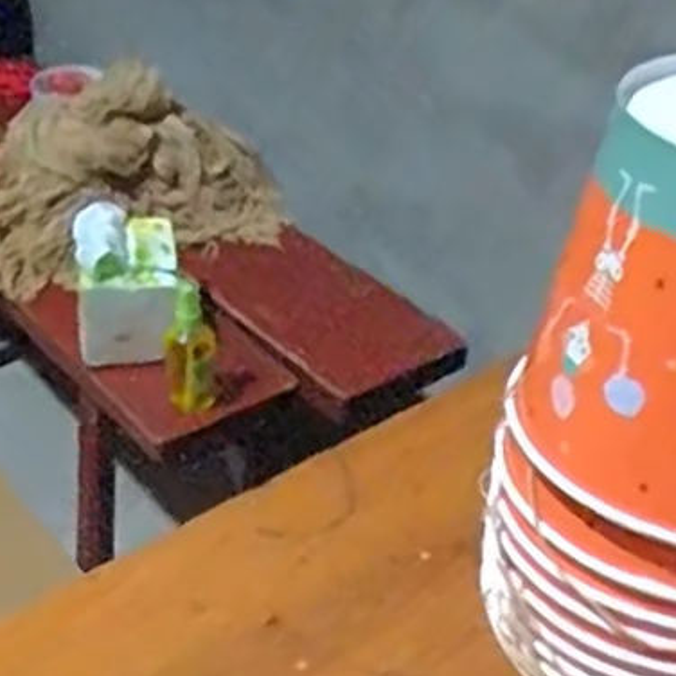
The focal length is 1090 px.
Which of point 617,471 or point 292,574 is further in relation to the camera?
point 292,574

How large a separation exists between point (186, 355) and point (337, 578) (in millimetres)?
441

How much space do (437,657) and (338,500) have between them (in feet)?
0.394

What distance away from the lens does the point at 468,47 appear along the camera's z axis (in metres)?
1.303

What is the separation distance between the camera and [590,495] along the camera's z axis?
16.61 inches

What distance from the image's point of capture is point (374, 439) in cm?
64.1

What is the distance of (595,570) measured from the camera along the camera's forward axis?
0.437m

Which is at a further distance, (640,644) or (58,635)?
(58,635)

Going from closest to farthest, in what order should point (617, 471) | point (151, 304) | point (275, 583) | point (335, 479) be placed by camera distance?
point (617, 471)
point (275, 583)
point (335, 479)
point (151, 304)

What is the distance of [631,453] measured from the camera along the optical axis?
0.404 meters

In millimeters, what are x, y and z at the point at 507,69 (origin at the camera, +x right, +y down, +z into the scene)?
(191, -302, 1288)

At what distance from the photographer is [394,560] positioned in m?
0.558

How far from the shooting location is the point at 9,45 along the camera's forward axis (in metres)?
1.760

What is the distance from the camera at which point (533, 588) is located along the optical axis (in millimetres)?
466

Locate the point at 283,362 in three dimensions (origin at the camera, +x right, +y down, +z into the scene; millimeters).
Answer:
(-51, 23, 1004)

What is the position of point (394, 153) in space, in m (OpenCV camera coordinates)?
(0.068, -0.222, 1.366)

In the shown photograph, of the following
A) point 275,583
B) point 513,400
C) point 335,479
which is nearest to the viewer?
point 513,400

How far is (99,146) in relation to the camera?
116.6cm

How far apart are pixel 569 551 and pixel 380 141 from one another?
3.208 feet

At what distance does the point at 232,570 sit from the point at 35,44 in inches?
55.15

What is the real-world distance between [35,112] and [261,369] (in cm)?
41.6

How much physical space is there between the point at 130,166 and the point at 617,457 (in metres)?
0.885

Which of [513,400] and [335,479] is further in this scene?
[335,479]
